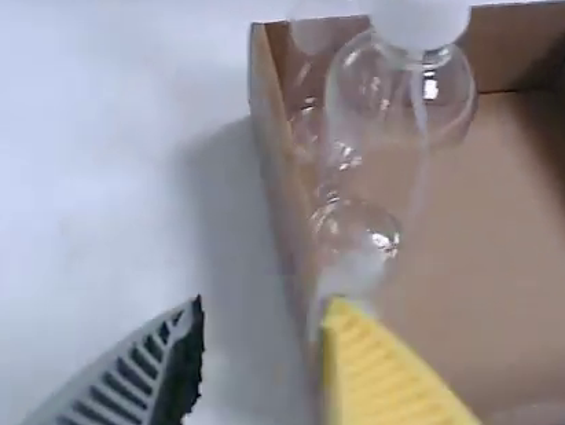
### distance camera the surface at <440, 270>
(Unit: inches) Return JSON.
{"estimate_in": 10.0}

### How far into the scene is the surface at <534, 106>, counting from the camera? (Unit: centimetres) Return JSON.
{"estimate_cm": 30.6}

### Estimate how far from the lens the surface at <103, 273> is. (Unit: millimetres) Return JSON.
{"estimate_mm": 241}

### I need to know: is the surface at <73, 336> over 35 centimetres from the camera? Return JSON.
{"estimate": false}

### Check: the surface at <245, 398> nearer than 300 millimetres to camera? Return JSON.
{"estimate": true}

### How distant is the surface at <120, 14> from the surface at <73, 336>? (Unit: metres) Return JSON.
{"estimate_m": 0.186}

